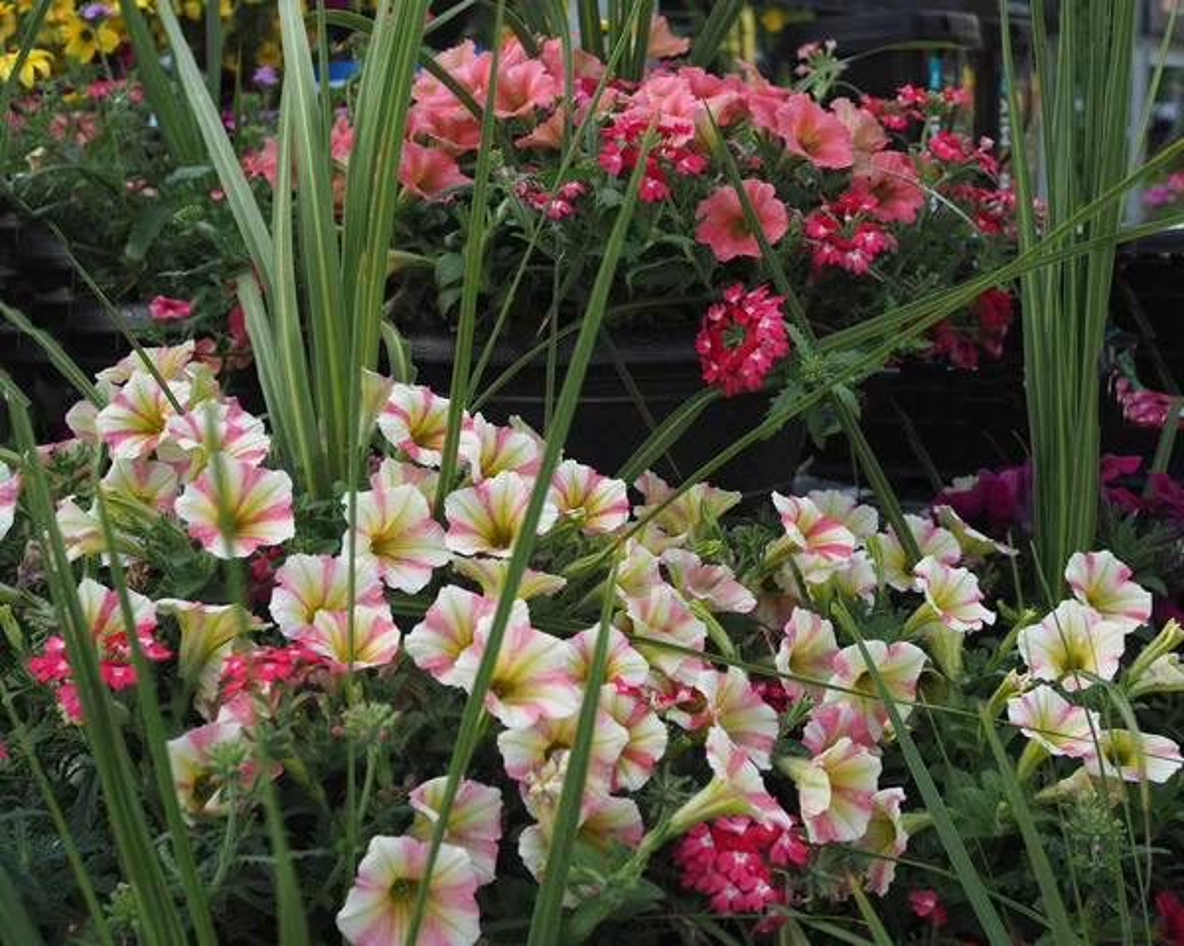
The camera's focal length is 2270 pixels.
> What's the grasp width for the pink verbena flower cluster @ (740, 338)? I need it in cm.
5.3 centimeters
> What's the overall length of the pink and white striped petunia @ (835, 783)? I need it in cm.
6.7 centimeters
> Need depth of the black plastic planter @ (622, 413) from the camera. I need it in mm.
1511 millimeters
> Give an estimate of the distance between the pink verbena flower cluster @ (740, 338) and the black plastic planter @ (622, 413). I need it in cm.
15.0 centimeters
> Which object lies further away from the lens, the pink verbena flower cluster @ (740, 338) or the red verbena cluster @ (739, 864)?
the pink verbena flower cluster
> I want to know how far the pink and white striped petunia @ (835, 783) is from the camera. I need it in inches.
45.0 inches
